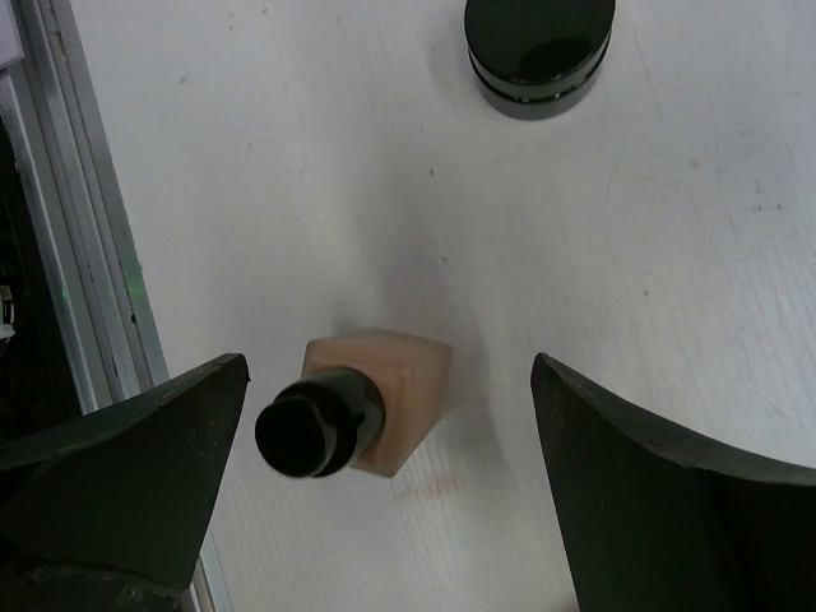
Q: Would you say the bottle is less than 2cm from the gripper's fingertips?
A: no
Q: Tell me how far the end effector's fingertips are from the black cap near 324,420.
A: approximately 4.7cm
